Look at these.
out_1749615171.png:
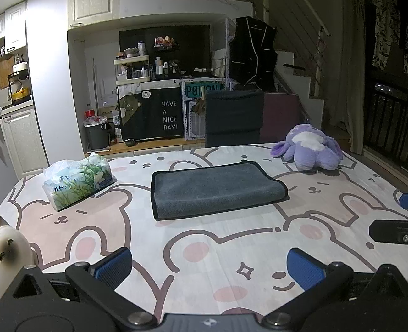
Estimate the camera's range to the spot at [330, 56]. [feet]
8.2 ft.
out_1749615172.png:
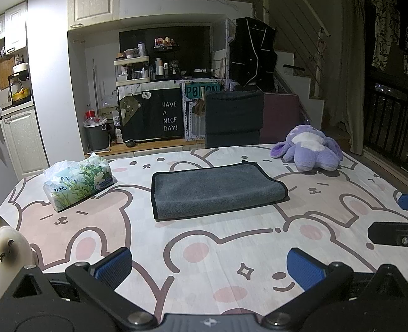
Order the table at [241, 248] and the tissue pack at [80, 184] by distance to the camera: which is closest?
The table.
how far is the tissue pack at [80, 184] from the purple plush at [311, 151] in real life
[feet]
2.0 ft.
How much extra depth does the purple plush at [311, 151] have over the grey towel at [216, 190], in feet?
0.3 ft.
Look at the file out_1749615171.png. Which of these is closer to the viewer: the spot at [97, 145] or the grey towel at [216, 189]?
The grey towel at [216, 189].
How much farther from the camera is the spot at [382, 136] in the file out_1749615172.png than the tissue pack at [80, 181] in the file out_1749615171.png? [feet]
6.1 ft.
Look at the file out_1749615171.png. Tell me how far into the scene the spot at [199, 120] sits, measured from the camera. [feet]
7.4 ft.
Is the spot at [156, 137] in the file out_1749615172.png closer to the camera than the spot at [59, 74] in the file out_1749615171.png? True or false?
False.
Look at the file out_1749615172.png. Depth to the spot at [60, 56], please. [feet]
5.4 ft.
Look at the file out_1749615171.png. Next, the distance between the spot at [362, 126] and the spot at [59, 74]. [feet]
11.4 ft.
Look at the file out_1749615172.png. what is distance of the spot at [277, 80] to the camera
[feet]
7.2 ft.
